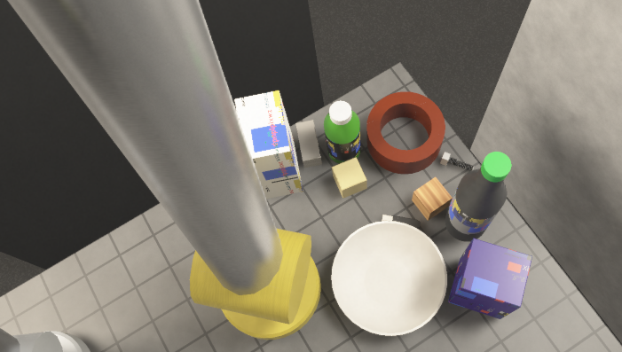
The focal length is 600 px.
Question: Is the block @ (350,177) farther from the camera than the spot at (463,274), or is it the other way around?
Answer: the block @ (350,177)

Question: Depth reading at the spot at (229,216), in m?
Answer: 0.481 metres

Question: Estimate the true distance between the bottle @ (342,132) and the cube @ (431,199). (Unit: m)
Answer: 0.160 metres

Question: Depth of the bowl @ (389,277) from the viewer, in m?
Answer: 0.846 metres

Question: How far is the bottle @ (342,132) from where the picture was taken, in m?
Answer: 0.820 metres

Question: Measure how much further back the spot at (456,108) is relative to the spot at (137,56). (Unit: m)
Answer: 1.497 metres

Question: How far is the spot at (82,274) from me, looking through this camera, in m?
Answer: 0.894 metres

